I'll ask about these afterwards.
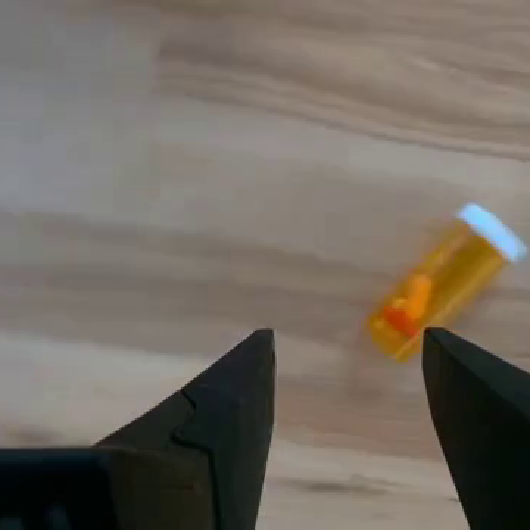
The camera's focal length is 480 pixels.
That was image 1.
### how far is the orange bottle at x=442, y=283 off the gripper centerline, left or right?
right 43 mm

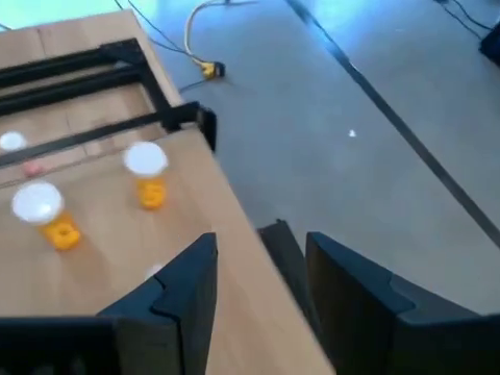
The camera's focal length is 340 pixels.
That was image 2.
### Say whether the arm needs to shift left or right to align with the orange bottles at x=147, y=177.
left

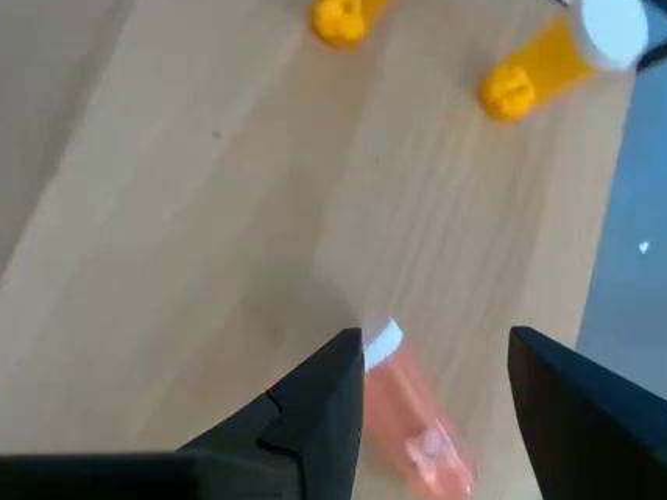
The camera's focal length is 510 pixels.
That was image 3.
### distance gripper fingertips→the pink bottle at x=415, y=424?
69 mm

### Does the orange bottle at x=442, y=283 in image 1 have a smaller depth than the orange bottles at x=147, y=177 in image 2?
yes

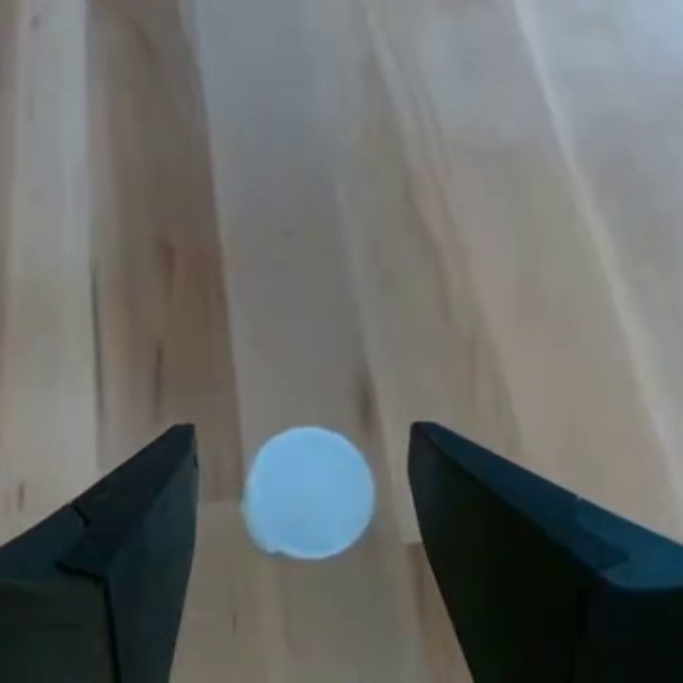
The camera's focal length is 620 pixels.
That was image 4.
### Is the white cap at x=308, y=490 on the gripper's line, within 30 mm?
yes

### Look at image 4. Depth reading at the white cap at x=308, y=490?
124 mm

